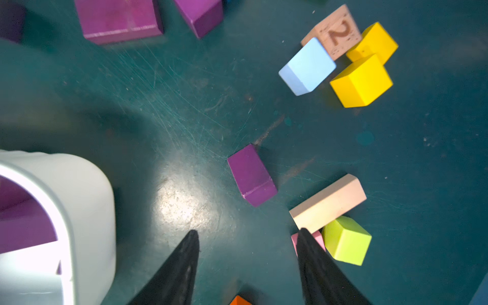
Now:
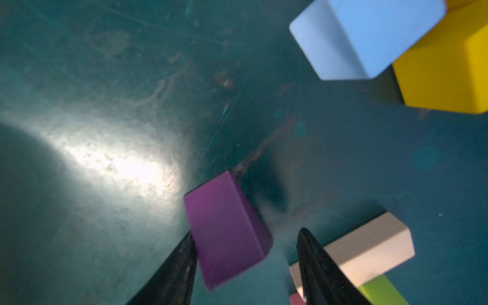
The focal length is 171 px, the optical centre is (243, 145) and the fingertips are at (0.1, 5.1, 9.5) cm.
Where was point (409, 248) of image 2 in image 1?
[362, 192]
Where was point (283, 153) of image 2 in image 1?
[280, 135]
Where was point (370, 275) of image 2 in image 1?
[340, 212]
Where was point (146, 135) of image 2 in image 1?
[211, 124]
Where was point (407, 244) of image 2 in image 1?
[360, 190]
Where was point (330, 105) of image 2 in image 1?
[302, 108]
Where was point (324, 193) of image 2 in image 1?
[306, 159]
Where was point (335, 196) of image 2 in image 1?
[313, 161]
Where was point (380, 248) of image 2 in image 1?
[342, 192]
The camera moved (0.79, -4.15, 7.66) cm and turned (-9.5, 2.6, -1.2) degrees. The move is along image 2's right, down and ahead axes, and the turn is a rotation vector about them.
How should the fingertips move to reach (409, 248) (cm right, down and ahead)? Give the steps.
In image 1: (362, 192)
Lens distortion: small
Corrected for the turn = (362, 192) rotated by (9.5, -2.6, 1.2) degrees = (347, 164)
Shift in y = 164 − 248 = -84 px
Pixels from centre = 164 − 145 = 19 px
Depth = (focal length × move down − pixels from centre × move ahead) / shift = (171 × (-4.15) − 19 × 7.66) / (-84) = (-709.65 − 145.54) / (-84) = -855.19 / (-84) = 10.2 cm
Right of the camera ≈ 9.9 cm
Down from the camera ≈ 5.7 cm
From the fingertips = (right, down, depth) − fingertips = (9.9, 5.7, 10.2) − (0.1, 5.1, 9.5) = (9.8, 0.6, 0.7) cm
Between the fingers? no
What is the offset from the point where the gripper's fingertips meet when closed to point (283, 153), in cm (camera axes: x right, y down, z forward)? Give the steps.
In image 1: (280, 135)
Lens distortion: small
Corrected for the turn = (280, 135) rotated by (9.5, -2.6, 1.2) degrees = (273, 107)
Shift in y = 107 − 153 = -46 px
Pixels from centre = 107 − 145 = -38 px
Depth = (focal length × move down − pixels from centre × move ahead) / shift = (171 × (-4.15) − (-38) × 7.66) / (-46) = (-709.65 − (-291.08)) / (-46) = -418.57 / (-46) = 9.1 cm
Right of the camera = (x − centre x) × depth / focal length = (283 − 243) × 9.1 / 171 = 2.1 cm
Down from the camera = (y − centre y) × depth / focal length = (153 − 145) × 9.1 / 171 = 0.4 cm
From the fingertips = (right, down, depth) − fingertips = (2.1, 0.4, 9.1) − (0.1, 5.1, 9.5) = (2.0, -4.7, -0.4) cm
Between the fingers? no
